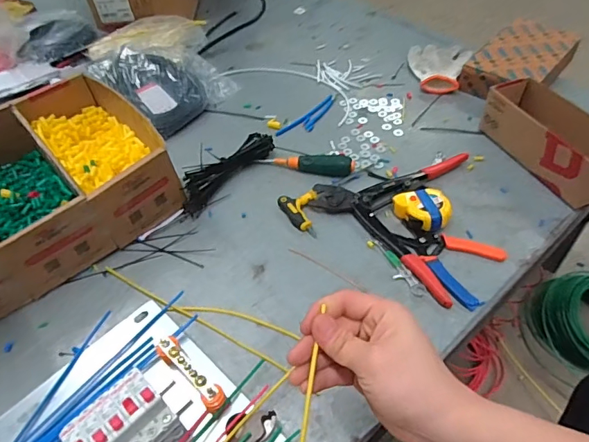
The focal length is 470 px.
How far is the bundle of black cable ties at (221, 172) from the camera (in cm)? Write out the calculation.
Edge pixels: (183, 209), (272, 136)
Physical size ≈ 18.7 cm
Size in pixels = sqrt((272 - 183)^2 + (209 - 136)^2) = 115 px
Distance = focal length * physical size / size in pixels = 470 * 18.7 / 115 = 76.4 cm
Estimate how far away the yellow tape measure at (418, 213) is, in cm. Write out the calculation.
Edge pixels: (392, 210), (452, 210)
Physical size ≈ 8.6 cm
Size in pixels = 452 - 392 = 60 px
Distance = focal length * physical size / size in pixels = 470 * 8.6 / 60 = 67.4 cm
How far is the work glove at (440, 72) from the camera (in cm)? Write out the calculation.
Edge pixels: (407, 55), (472, 55)
Physical size ≈ 12.9 cm
Size in pixels = 472 - 407 = 65 px
Distance = focal length * physical size / size in pixels = 470 * 12.9 / 65 = 93.3 cm
